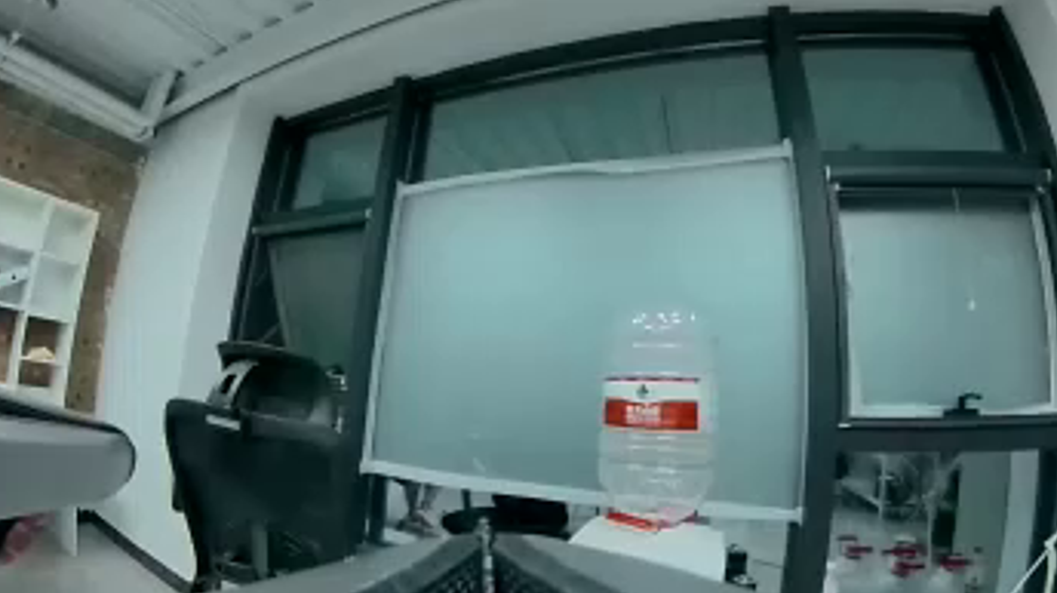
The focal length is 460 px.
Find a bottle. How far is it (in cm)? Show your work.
Position in the image: (659, 391)
Edges: (603, 417), (714, 417)
Span in the image = 714 - 603 = 111 px
Real span ≈ 21.3 cm
Depth = focal length * real span / span in the image = 460 * 21.3 / 111 = 88.3 cm
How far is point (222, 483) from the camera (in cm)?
87.2
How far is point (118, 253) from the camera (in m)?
2.500
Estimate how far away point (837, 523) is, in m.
1.295
